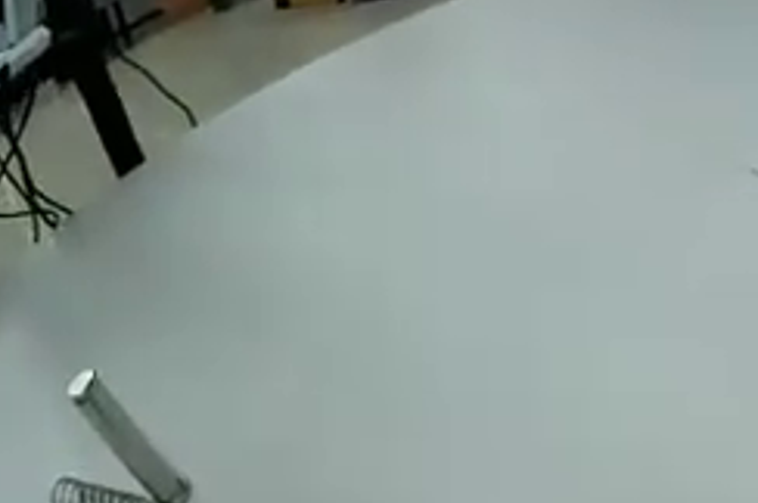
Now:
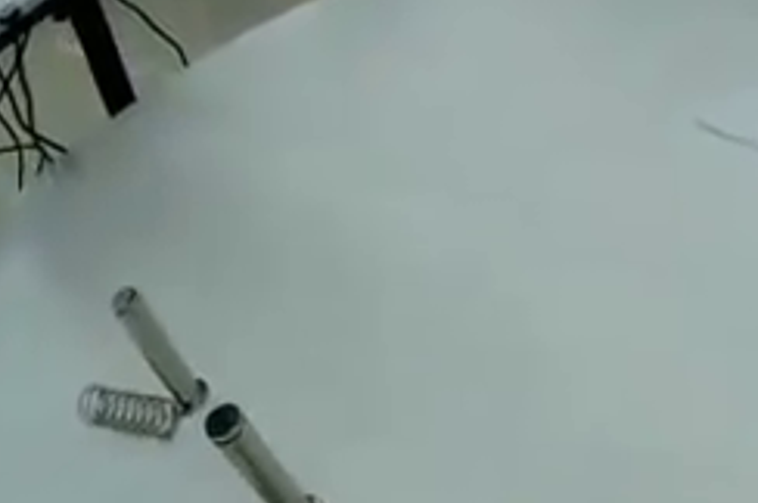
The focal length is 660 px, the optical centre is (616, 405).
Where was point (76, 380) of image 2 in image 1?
[56, 468]
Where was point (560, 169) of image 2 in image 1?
[584, 227]
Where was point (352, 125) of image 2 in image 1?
[357, 187]
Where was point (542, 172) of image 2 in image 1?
[563, 232]
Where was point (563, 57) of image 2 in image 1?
[584, 106]
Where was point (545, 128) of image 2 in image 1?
[566, 183]
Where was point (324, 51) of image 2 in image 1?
[332, 110]
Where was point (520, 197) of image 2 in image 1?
[539, 261]
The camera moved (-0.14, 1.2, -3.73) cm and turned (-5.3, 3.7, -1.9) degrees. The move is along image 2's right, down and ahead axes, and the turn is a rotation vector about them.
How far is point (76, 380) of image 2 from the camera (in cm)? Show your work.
In image 1: (56, 468)
Lens distortion: too large to triangulate
Estimated depth ≈ 22.9 cm
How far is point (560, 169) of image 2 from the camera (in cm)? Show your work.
In image 1: (584, 227)
Lens distortion: too large to triangulate
Estimated depth ≈ 31.1 cm
